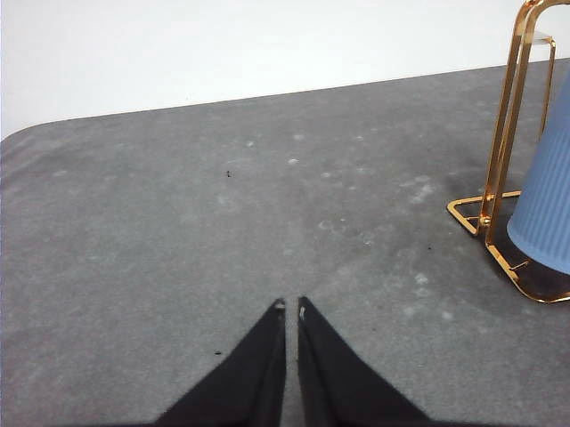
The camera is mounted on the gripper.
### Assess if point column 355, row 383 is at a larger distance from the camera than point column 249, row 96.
no

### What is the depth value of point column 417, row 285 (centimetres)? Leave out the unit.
29.2

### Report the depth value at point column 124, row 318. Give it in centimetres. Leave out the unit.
28.9

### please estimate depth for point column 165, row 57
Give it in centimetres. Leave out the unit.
63.6

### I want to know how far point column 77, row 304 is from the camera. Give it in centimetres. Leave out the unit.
30.6

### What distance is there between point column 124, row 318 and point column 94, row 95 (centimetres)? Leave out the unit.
49.3

